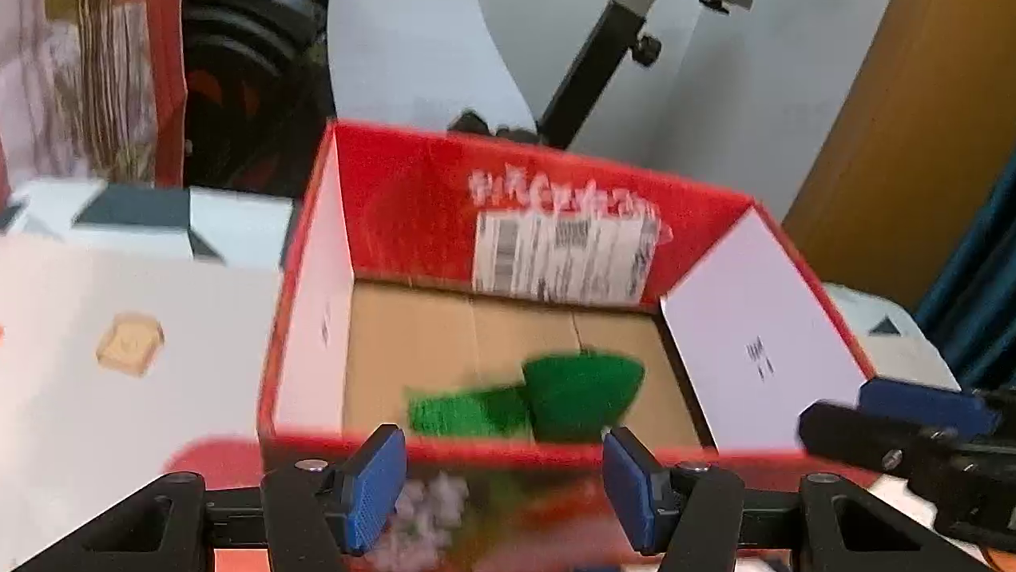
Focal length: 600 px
The exercise bike @ (259, 96): which way does the white label @ (565, 258) have to move to get there, right or left?
A. left
B. right
A
Where the red cardboard box @ (441, 258) is the reference, is the exercise bike @ (259, 96) right or left of it in the photo?
A. left
B. right
A
What is the depth of the exercise bike @ (259, 96) relative to the white label @ (565, 258), as seen from the camera: closer or farther?
A. closer
B. farther
B
Is the exercise bike @ (259, 96) supposed to come closer to the camera or go farther from the camera to get to the red cardboard box @ (441, 258)?
A. farther
B. closer
B
Which direction on screen, down or up, brings the exercise bike @ (259, 96) to the white label @ (565, 258)?
A. up
B. down
B
Which way does the exercise bike @ (259, 96) have to go in the picture to reach the red cardboard box @ (441, 258)? Up or down?
A. down
B. up
A
